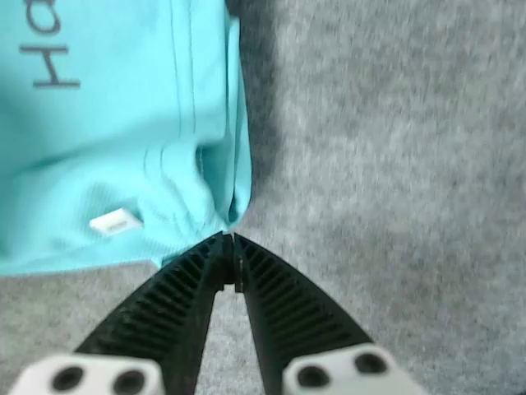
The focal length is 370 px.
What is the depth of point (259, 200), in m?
0.19
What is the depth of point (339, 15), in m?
0.15
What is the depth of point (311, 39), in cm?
15.7
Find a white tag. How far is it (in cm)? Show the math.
Location: (114, 221)
Edges: (93, 229), (134, 216)
Apparent span = √((134 − 93)² + (229 − 216)²) = 43 px
Real span ≈ 2.0 cm
Distance = focal length × real span ÷ apparent span = 370 × 2.0 ÷ 43 = 17.2 cm
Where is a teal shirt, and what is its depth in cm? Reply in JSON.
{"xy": [123, 123], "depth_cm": 16.1}
